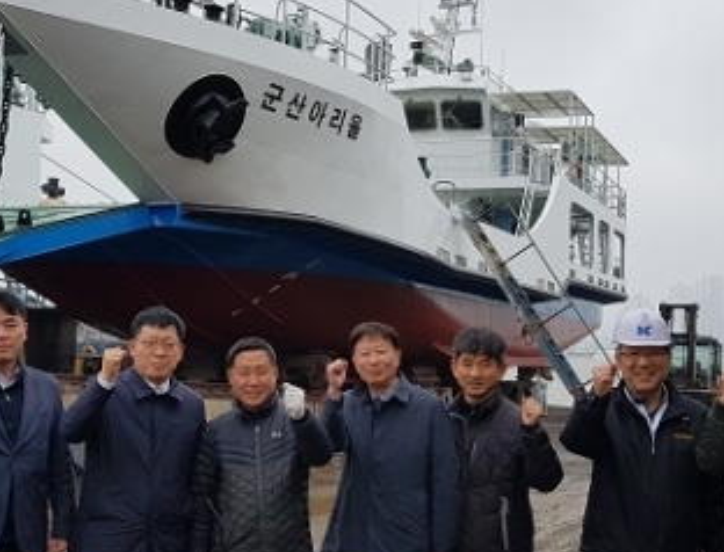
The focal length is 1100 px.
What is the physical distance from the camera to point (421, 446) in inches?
151

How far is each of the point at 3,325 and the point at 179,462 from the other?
2.50ft

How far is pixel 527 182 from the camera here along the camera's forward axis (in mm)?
17804

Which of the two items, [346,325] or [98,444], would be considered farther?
[346,325]

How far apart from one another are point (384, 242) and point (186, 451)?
30.5 feet

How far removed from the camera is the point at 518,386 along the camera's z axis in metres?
20.1

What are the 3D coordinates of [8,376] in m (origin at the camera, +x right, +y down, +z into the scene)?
(-1.22, 0.35, 3.69)

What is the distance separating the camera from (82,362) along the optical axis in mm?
14360

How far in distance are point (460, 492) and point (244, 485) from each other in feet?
2.48

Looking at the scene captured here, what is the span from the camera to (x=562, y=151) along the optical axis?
802 inches

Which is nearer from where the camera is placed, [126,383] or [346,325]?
[126,383]

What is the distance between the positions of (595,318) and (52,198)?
37.0ft

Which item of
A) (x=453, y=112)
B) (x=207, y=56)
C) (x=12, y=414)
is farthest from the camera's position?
(x=453, y=112)

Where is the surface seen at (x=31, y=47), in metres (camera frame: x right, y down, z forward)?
(-2.96, -2.05, 9.67)

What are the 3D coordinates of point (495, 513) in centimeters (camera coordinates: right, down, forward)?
(45, 81, 382)

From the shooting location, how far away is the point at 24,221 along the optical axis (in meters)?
10.8

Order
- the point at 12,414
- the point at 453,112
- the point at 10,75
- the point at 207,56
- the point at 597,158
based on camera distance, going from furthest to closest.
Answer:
the point at 597,158, the point at 453,112, the point at 10,75, the point at 207,56, the point at 12,414

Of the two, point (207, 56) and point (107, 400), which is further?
point (207, 56)

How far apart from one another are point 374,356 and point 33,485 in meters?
1.25

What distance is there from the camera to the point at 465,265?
51.5 ft

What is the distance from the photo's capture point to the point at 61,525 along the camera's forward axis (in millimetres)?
3718

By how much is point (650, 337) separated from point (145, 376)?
173cm

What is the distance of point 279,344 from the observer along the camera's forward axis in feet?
44.2
